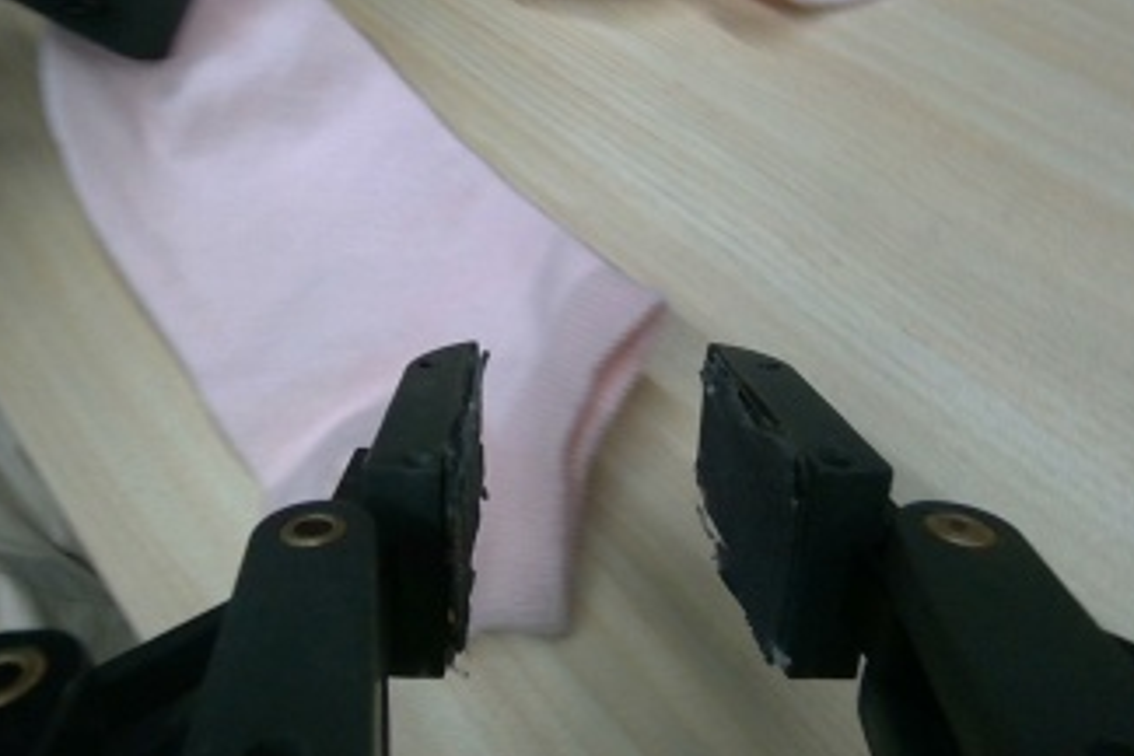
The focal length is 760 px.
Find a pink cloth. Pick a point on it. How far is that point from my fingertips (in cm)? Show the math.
Where the fingertips would meet: at (587, 404), depth ≈ 11.2 cm
Pink cloth: at (323, 246), depth ≈ 17.5 cm
Ahead = object depth - fingertip depth = 17.5 - 11.2 = 6.3 cm
Right of the fingertips ≈ -5.6 cm
Down from the fingertips ≈ -3.3 cm
Total distance = √(ahead² + right² + down²) = √(6.3² + (-5.6)² + (-3.3)²) = 9.1 cm
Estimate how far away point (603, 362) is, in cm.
14.5
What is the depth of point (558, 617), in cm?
13.5
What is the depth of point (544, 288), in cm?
15.6
